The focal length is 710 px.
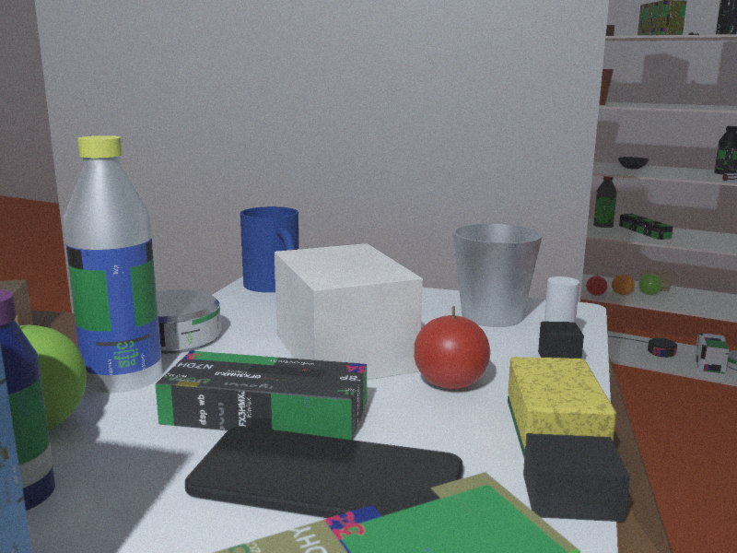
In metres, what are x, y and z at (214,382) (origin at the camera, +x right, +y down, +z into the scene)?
(-0.108, 0.074, 0.499)

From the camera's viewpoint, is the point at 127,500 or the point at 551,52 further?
the point at 551,52

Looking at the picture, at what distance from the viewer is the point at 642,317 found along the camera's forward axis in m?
2.588

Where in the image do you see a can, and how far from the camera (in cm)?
(187,320), 62.4 cm

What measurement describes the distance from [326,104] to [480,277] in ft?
1.366

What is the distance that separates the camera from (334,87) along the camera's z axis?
0.973 metres

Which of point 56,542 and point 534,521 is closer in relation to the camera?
point 534,521

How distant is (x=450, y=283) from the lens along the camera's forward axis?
1019 millimetres

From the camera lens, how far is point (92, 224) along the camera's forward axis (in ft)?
1.694

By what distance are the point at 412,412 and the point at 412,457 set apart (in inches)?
3.05

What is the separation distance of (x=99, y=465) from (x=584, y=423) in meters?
0.311

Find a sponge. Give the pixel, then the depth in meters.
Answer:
(557, 399), 0.466 meters

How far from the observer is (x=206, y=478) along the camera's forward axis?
0.426 m

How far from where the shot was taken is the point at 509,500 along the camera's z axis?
30.5 cm

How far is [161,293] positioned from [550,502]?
0.425m

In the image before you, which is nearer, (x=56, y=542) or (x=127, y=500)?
(x=56, y=542)

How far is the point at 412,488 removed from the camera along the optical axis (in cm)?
41.8

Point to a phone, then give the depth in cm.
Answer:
(314,472), 43.4 cm

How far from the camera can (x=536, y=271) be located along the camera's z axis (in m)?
0.990

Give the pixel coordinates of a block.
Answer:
(575, 477)

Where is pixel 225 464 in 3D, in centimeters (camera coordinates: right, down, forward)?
(-8.9, 11.6, 44.2)
